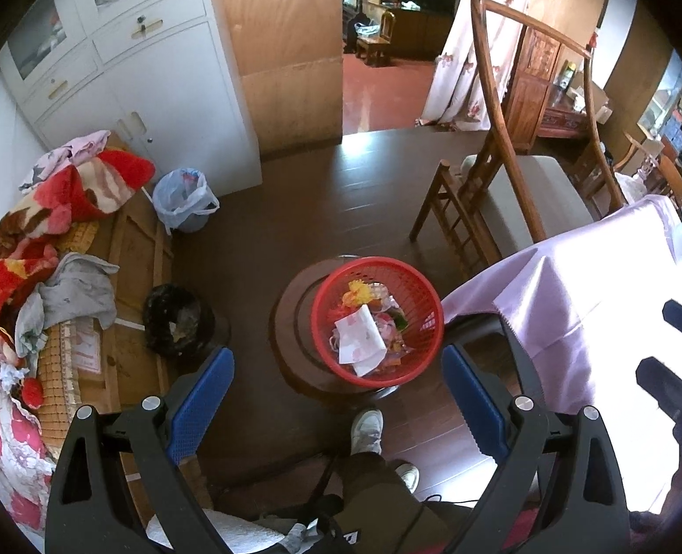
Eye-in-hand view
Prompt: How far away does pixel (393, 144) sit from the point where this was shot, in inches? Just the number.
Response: 55.9

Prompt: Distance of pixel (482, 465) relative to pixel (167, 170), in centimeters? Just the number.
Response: 175.4

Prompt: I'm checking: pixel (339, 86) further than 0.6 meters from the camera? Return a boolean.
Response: True

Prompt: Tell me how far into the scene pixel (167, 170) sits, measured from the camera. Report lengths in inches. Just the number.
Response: 36.4

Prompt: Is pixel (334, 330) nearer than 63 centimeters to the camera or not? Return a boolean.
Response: True

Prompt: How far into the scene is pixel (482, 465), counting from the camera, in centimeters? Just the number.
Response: 74.4

